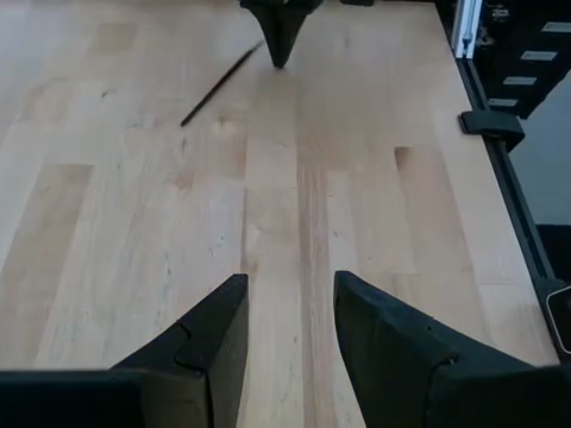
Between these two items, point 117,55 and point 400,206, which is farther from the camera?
point 117,55

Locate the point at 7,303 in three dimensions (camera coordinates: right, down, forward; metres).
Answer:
(-0.208, 0.067, 0.269)

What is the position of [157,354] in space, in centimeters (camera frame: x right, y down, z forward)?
(-2.1, 2.3, 6.0)

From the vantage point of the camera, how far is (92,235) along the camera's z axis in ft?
0.996

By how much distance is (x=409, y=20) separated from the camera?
0.489 m

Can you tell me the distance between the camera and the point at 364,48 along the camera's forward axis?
0.456m

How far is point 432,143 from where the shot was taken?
0.386 m

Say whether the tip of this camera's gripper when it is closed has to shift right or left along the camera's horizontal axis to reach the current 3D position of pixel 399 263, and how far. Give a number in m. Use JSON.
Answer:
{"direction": "right", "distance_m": 0.089}

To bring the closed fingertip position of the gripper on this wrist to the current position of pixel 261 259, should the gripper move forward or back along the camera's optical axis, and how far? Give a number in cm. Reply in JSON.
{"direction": "forward", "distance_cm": 19.7}

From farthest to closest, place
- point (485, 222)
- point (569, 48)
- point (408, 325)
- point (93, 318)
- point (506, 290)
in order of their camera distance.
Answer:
point (569, 48) → point (485, 222) → point (506, 290) → point (93, 318) → point (408, 325)

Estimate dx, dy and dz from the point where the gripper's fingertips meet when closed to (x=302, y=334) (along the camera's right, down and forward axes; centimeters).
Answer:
(1.1, 6.7, 17.0)

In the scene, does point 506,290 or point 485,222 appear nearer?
point 506,290

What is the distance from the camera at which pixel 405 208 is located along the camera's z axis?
0.344 m

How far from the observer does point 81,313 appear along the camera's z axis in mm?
271

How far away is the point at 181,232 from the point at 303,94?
0.200m

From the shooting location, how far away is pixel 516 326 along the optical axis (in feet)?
0.976

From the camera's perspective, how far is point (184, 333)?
0.068 m

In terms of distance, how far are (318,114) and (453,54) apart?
0.194m

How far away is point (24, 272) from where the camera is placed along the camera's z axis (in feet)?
0.927

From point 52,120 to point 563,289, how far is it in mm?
457

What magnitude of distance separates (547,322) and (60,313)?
0.360 metres

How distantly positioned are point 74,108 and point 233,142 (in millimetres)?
169

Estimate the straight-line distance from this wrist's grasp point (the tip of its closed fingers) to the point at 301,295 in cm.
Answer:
19.0

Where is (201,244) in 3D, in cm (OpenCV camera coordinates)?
(-6.9, 2.5, 30.9)

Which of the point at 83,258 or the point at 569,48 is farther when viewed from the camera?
the point at 569,48

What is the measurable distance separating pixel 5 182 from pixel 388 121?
1.200 ft

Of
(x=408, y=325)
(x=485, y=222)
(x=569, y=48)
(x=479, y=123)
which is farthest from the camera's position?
(x=569, y=48)
